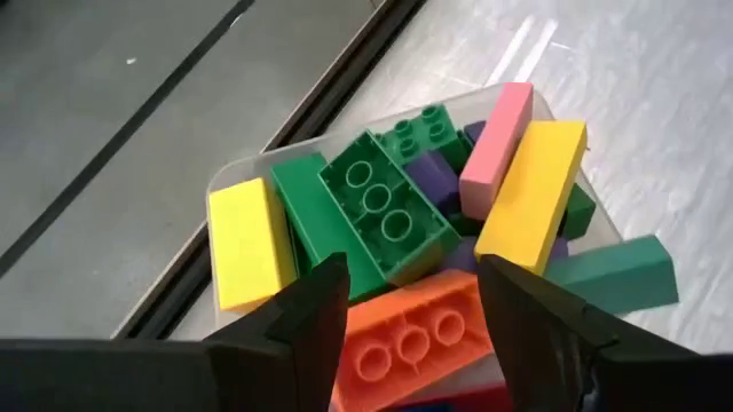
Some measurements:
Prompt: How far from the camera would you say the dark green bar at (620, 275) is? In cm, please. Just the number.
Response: 13.3

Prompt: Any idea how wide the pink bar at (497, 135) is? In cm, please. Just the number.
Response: 1.7

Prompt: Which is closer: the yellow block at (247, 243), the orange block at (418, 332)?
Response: orange block

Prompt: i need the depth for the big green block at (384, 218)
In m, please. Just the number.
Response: 0.154

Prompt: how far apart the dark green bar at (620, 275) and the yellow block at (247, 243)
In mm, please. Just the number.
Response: 154

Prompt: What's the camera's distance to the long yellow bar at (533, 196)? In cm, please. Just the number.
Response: 15.0

